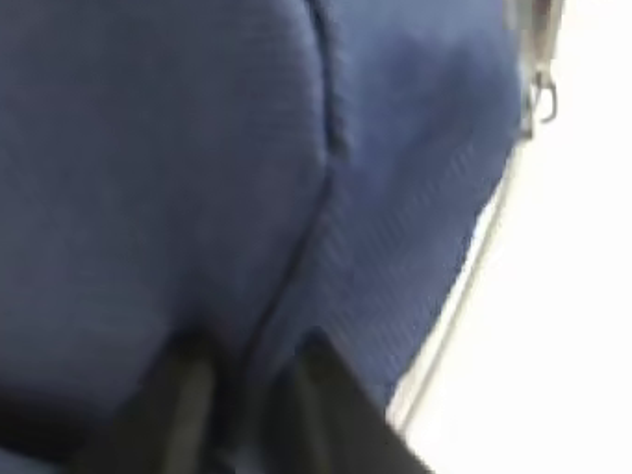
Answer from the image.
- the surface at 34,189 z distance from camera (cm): 11.1
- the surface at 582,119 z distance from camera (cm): 63.5
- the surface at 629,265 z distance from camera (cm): 53.3
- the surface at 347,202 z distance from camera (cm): 10.4
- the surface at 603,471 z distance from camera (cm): 40.2
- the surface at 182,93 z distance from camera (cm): 10.4
